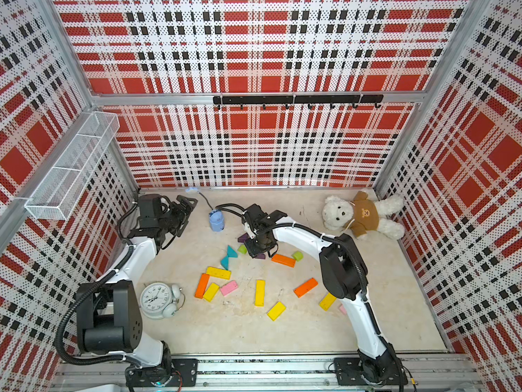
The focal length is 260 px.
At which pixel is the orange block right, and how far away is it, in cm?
(302, 289), 90.8 cm
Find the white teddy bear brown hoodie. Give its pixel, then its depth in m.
(339, 214), 1.030 m
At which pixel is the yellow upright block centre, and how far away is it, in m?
(260, 300), 0.881 m
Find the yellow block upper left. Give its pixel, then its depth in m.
(223, 274), 0.942 m
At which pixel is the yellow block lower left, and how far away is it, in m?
(213, 289), 0.909 m
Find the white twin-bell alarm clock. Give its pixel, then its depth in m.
(160, 301), 0.847 m
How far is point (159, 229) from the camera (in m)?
0.682
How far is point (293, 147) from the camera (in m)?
1.120
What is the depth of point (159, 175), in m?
1.221
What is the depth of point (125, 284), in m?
0.462
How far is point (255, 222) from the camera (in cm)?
79.5
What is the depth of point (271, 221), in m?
0.717
